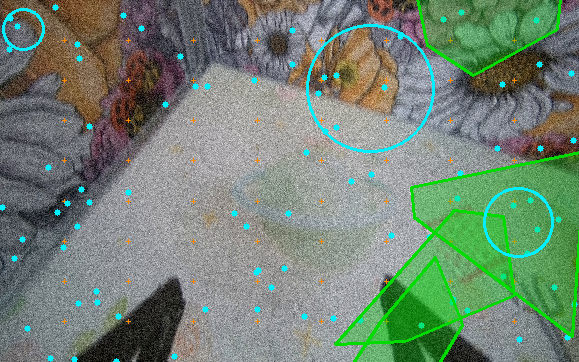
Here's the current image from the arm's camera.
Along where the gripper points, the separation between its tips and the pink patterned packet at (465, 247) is seventeen centimetres.
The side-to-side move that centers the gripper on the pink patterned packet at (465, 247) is twenty-nine centimetres to the right.
